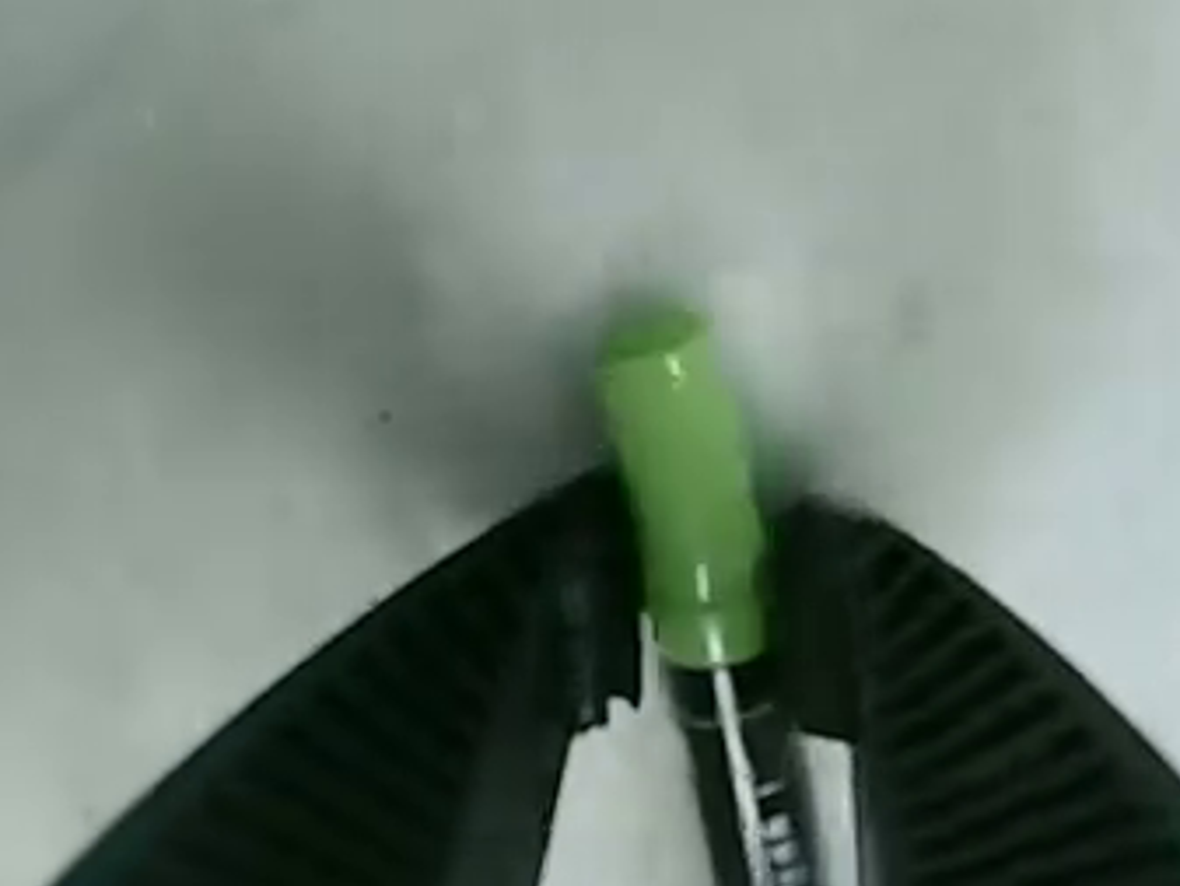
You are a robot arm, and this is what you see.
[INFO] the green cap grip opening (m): 0.01
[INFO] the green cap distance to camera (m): 0.13
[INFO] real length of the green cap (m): 0.03
